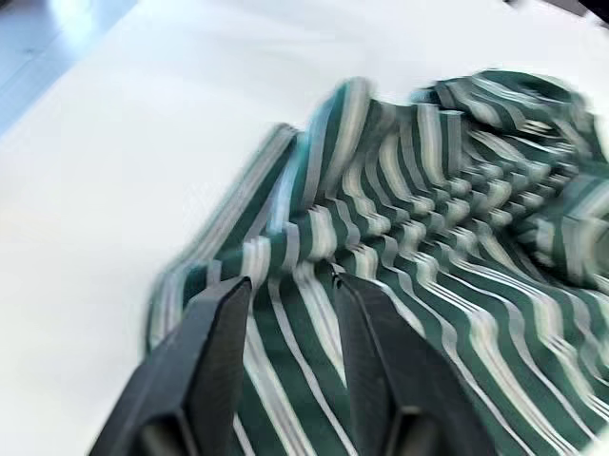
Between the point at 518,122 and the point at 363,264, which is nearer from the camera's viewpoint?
the point at 363,264

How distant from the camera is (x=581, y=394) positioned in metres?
0.161

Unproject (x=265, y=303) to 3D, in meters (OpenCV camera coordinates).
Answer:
(-0.020, 0.031, 0.153)

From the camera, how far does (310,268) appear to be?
0.539 ft

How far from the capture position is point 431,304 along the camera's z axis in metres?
0.174

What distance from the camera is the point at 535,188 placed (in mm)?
228

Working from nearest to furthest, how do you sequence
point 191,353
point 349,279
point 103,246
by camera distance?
1. point 191,353
2. point 349,279
3. point 103,246

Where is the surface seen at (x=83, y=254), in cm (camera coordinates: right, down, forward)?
(-11.9, 0.5, 15.7)

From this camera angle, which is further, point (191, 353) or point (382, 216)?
point (382, 216)

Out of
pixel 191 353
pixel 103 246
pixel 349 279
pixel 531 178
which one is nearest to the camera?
pixel 191 353

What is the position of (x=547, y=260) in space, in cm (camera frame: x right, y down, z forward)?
(17.6, 1.1, 20.8)

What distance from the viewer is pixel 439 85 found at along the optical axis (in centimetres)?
25.8

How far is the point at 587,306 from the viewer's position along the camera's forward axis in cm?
18.1

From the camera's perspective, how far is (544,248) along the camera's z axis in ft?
0.681

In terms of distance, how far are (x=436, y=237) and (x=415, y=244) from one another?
0.87 inches

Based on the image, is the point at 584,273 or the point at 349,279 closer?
the point at 349,279

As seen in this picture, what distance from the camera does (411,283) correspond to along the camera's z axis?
0.592ft

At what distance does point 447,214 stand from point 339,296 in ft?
0.503

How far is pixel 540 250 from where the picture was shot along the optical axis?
210 millimetres

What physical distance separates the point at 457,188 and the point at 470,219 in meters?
0.026

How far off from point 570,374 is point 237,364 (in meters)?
0.196

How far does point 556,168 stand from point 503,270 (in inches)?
4.28

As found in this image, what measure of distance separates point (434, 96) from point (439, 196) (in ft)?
0.348
